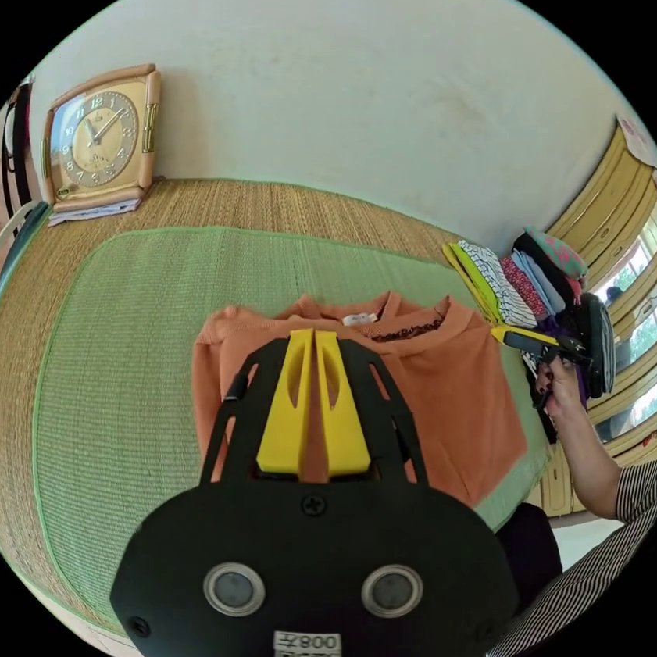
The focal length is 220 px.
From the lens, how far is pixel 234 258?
1.260 ft

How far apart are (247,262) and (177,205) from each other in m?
0.28

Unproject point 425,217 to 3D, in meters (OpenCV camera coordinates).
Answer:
(0.416, -0.471, 0.822)

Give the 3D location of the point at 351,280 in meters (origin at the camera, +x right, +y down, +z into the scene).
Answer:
(0.051, -0.105, 0.468)

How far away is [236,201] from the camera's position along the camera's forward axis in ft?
1.57

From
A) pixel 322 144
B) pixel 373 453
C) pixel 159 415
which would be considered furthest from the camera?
pixel 322 144

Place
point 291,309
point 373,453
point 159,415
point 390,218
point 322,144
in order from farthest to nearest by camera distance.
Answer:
point 390,218, point 322,144, point 291,309, point 159,415, point 373,453

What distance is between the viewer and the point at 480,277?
667mm

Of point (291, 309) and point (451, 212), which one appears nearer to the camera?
point (291, 309)

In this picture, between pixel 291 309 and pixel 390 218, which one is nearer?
pixel 291 309

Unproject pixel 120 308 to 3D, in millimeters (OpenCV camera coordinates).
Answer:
(-339, -39, 257)

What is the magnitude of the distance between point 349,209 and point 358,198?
0.11 m

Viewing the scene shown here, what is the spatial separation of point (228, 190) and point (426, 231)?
72.8 centimetres

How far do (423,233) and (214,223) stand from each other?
2.337ft

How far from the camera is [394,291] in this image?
46.0cm

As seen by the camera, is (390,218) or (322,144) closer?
(322,144)

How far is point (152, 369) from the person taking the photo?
242mm

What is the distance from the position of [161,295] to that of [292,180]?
52.5 centimetres

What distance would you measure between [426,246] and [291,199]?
19.16 inches

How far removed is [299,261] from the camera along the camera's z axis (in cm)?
43.9

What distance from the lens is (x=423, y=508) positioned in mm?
43

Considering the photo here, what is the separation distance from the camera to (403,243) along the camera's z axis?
2.148ft

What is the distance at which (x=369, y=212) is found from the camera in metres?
0.67
